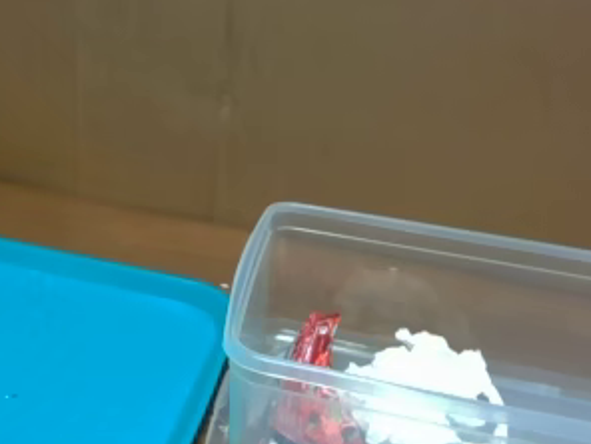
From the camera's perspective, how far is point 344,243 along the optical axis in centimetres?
43.0

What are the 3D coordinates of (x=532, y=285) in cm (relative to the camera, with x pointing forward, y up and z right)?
(43.4, -4.1, 14.9)

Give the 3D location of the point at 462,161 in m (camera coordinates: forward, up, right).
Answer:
(0.592, 0.053, 0.143)

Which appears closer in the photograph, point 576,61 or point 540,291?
point 540,291

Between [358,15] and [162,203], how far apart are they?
0.258 metres

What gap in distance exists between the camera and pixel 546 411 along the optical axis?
434mm

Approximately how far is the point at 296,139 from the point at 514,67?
189 millimetres

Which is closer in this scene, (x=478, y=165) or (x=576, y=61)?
(x=576, y=61)

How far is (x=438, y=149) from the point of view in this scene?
1.937 feet

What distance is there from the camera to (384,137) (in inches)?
23.35

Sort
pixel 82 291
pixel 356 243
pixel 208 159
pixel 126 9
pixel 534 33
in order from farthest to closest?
pixel 208 159, pixel 126 9, pixel 534 33, pixel 82 291, pixel 356 243

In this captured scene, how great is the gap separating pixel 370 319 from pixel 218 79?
0.272m

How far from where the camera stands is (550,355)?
1.482ft

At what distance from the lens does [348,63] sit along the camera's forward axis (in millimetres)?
574

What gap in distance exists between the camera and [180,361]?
0.419 m

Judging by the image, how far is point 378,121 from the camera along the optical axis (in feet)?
1.931

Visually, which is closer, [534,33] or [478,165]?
[534,33]

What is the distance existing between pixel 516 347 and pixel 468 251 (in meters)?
0.078

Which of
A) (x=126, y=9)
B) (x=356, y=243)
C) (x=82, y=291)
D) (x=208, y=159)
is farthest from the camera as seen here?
(x=208, y=159)

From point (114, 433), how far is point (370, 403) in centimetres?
16.1

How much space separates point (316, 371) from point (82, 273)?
28.8 cm

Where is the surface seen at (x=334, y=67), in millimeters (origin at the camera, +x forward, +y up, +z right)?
(576, 134, 32)

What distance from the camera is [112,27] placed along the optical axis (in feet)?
1.931
